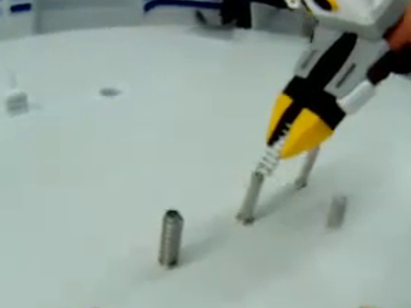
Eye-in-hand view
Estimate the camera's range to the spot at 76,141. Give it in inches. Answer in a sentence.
The distance between the lens and the spot at 76,141 is 14.9 in.
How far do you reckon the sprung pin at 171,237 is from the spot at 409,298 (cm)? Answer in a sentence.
The vector from the sprung pin at 171,237 to the spot at 409,298 has a length of 24.9 cm.
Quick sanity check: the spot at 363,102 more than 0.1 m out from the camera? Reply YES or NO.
YES.
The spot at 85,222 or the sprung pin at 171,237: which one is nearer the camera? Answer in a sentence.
Of the spot at 85,222 and the sprung pin at 171,237, the shallower in depth is the sprung pin at 171,237.
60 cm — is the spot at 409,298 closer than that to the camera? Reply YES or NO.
YES.
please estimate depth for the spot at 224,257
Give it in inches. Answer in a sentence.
The z-distance from the camera to the spot at 224,257 is 10.3 in.
